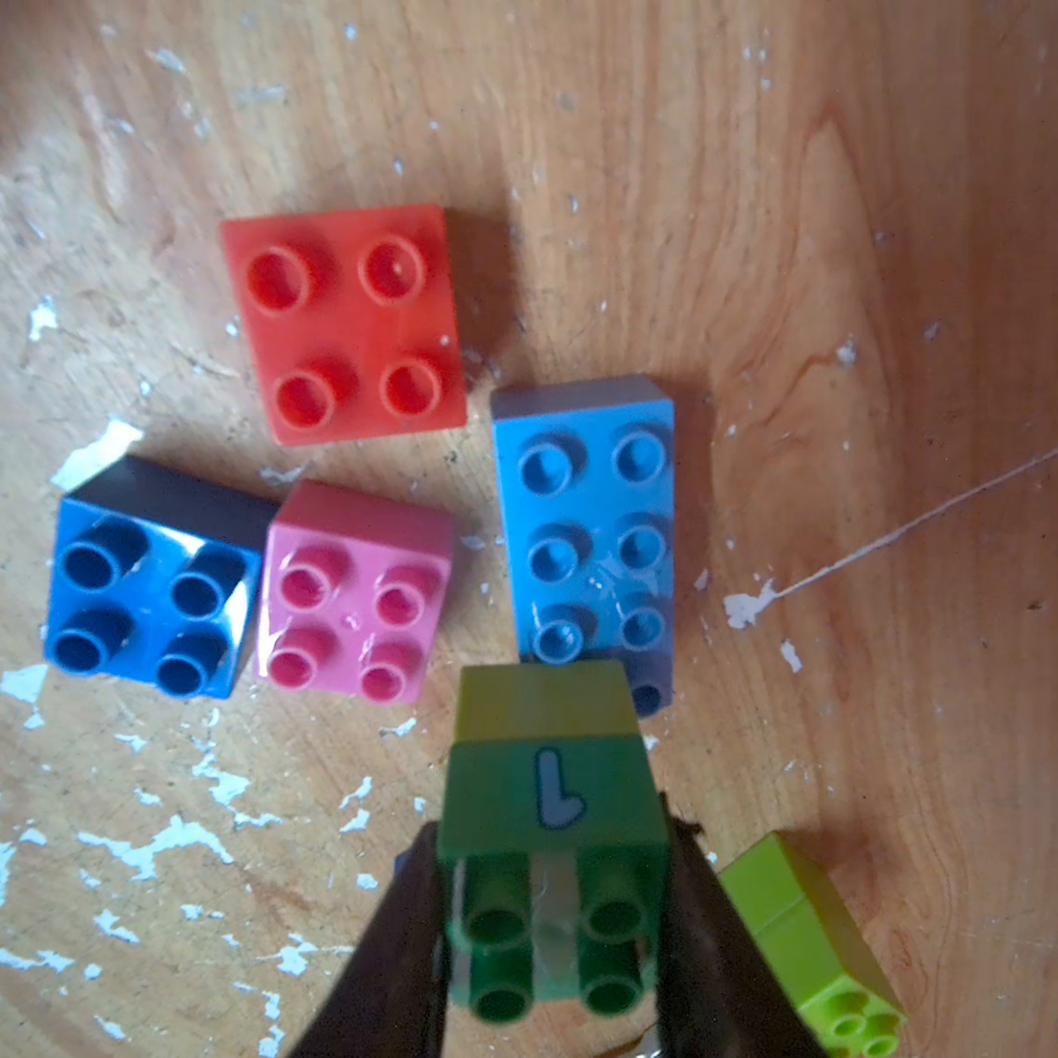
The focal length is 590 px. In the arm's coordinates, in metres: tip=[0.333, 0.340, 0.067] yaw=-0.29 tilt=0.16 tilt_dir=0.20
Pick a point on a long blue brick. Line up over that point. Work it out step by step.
Long blue brick: pixel (584, 438)
Going straight down, the gripper lands at: (558, 857)
Offset right in the image ~ 0.008 m
Offset up in the image ~ 0.057 m
Image right, in the arm's axes = (cos(yaw), sin(yaw)) = (cos(-0.29), sin(-0.29)) = (0.958, -0.286)
Image up, in the arm's axes = (-sin(yaw), cos(yaw)) = (0.286, 0.958)
Move = offset right * image right + offset up * image up = 0.008 * (0.958, -0.286) + 0.057 * (0.286, 0.958) = (0.024, 0.052) m
Target = tip + move = (0.333, 0.340) + (0.024, 0.052) = (0.357, 0.392) m
Length of the move = sqrt(0.024**2 + 0.052**2) = 0.057 m
Already lined up (within 0.02 m)? 0.057 >= 0.02, so no
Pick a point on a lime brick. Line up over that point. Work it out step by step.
Lime brick: pixel (520, 703)
Going straight down, the gripper lands at: (558, 857)
Offset right in the image ~ -0.005 m
Offset up in the image ~ 0.017 m
Image right, in the arm's axes = (cos(yaw), sin(yaw)) = (cos(-0.29), sin(-0.29)) = (0.958, -0.286)
Image up, in the arm's axes = (-sin(yaw), cos(yaw)) = (0.286, 0.958)
Move = offset right * image right + offset up * image up = -0.005 * (0.958, -0.286) + 0.017 * (0.286, 0.958) = (0.000, 0.018) m
Target = tip + move = (0.333, 0.340) + (0.000, 0.018) = (0.333, 0.358) m
Length of the move = sqrt(0.000**2 + 0.018**2) = 0.018 m
Already lined up (within 0.02 m)? 0.018 < 0.02, so yes
